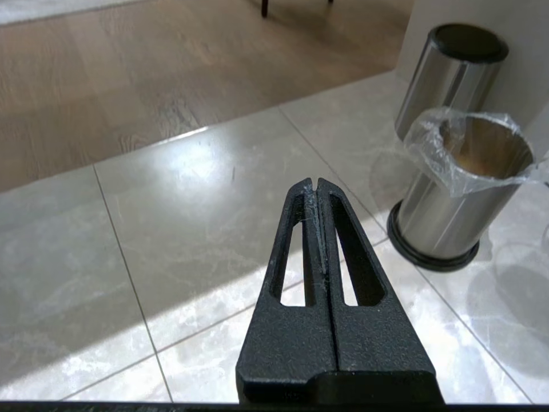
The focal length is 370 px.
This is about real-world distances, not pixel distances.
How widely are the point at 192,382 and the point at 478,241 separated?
717 mm

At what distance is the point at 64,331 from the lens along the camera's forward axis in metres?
0.747

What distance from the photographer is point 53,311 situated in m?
0.775

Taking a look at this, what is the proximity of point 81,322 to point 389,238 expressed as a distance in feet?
2.328

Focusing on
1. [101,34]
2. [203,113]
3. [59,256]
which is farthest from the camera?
[101,34]

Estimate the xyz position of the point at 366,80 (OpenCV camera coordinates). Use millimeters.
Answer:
(332, -448, 1338)

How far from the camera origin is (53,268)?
837 millimetres

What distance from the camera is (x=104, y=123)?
3.868 ft

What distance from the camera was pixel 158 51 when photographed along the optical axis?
146.7cm

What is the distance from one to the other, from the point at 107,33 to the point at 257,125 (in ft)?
2.866

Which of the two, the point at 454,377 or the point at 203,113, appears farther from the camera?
the point at 203,113

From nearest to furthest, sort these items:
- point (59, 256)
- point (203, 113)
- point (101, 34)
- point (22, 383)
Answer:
1. point (22, 383)
2. point (59, 256)
3. point (203, 113)
4. point (101, 34)

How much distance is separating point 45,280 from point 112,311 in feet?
0.592

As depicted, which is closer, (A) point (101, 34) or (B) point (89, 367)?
(B) point (89, 367)

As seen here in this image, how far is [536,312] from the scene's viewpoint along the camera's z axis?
2.582ft

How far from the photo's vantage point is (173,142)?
1113mm

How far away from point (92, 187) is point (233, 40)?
2.890 ft

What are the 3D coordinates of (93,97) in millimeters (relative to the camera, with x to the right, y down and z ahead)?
(-609, -364, 1266)

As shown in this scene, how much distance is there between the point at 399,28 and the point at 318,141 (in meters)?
0.868

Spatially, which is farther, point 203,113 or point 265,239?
point 203,113

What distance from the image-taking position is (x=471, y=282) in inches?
32.79

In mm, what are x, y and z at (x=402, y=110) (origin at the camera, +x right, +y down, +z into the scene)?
(392, -291, 1137)

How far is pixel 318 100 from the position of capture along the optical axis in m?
1.267
